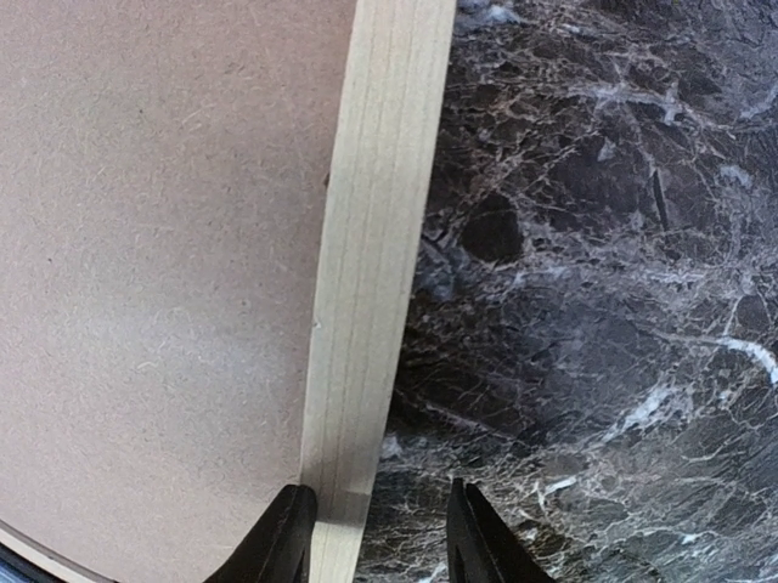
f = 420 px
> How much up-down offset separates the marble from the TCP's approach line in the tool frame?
Approximately 19 mm up.
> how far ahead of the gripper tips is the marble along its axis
Around 26 mm forward.
